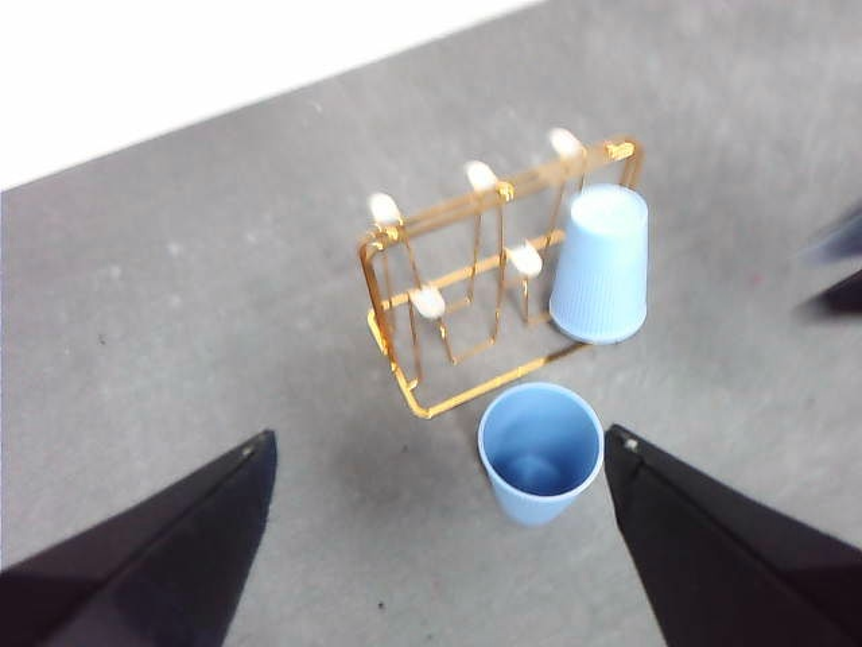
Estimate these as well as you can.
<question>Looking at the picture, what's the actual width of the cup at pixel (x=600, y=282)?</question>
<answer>6.9cm</answer>
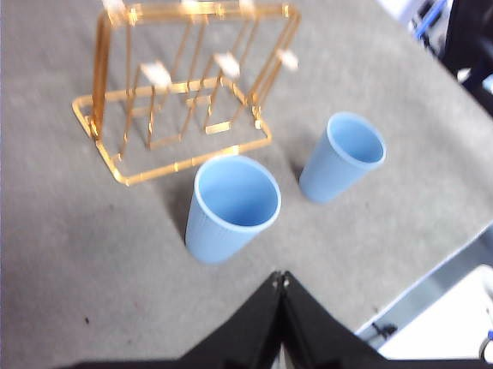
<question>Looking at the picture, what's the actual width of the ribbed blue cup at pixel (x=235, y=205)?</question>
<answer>7.9cm</answer>
